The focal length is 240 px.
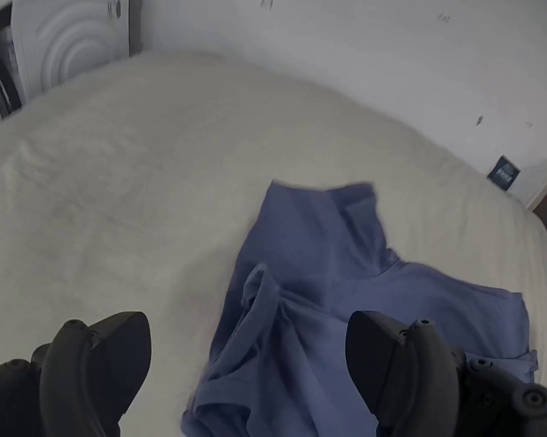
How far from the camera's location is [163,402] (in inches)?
5.89

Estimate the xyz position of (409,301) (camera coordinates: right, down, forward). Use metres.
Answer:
(0.173, 0.104, 0.261)

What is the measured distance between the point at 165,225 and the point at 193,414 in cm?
20.2

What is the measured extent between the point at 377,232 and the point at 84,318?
1.119ft

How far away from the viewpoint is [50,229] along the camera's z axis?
20.8 centimetres

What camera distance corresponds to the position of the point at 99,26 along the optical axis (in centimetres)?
54.5

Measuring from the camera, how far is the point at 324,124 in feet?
1.77

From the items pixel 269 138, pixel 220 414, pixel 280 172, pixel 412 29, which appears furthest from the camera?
pixel 412 29

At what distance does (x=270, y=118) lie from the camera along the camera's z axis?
19.27 inches

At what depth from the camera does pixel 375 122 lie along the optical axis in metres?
0.66

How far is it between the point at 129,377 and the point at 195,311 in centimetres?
14.8

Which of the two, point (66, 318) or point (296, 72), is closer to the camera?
point (66, 318)

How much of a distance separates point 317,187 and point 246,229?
0.15 m

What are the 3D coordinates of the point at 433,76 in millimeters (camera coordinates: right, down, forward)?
(631, -528, 683)

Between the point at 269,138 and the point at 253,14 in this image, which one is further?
the point at 253,14

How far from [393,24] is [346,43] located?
20.4 cm

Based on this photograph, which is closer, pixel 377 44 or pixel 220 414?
pixel 220 414

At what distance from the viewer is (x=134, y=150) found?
0.33m

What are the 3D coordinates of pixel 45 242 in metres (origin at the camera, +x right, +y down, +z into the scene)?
(-0.270, 0.032, 0.196)

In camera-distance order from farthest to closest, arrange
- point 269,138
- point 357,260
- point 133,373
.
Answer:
1. point 269,138
2. point 357,260
3. point 133,373

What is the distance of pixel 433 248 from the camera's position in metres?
0.35

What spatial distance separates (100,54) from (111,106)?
1.936 ft

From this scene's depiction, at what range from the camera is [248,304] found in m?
0.21
